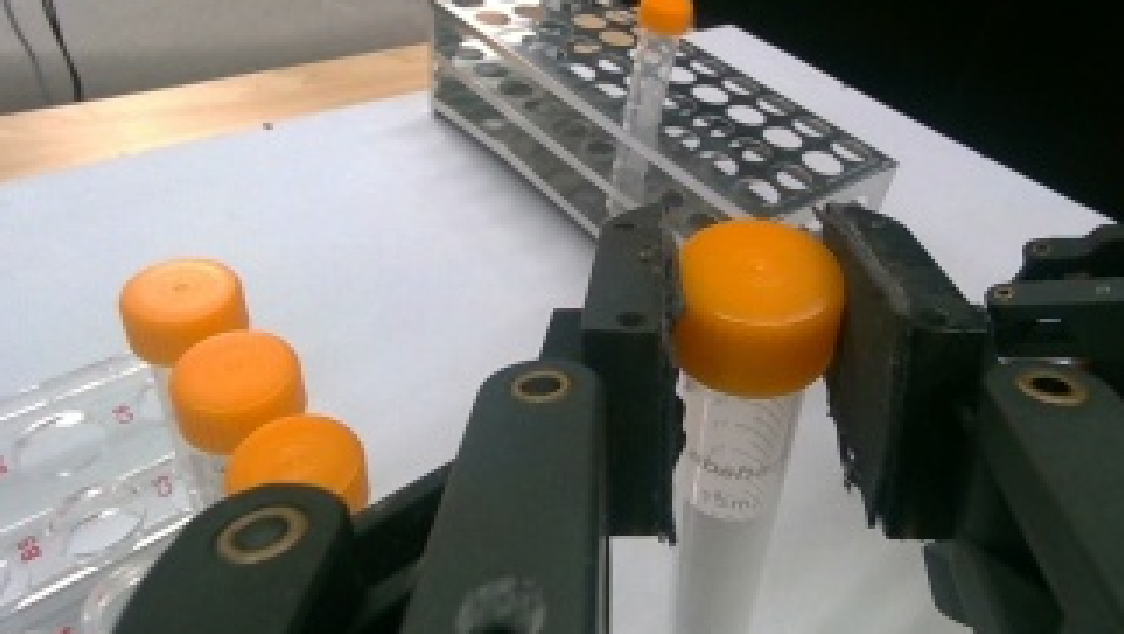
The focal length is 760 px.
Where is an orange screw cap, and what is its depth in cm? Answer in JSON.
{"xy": [180, 302], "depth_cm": 14.4}
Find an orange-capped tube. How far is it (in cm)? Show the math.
Pixel: (306, 450)
Edge pixels: (240, 448), (365, 466)
Span in the image = sqrt((365 - 240)**2 + (466 - 448)**2) = 126 px
Real span ~ 2.0 cm
Depth = focal length * real span / span in the image = 760 * 2.0 / 126 = 12.1 cm
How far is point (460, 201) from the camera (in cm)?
39.2
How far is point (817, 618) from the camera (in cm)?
24.8
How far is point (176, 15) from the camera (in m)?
2.02
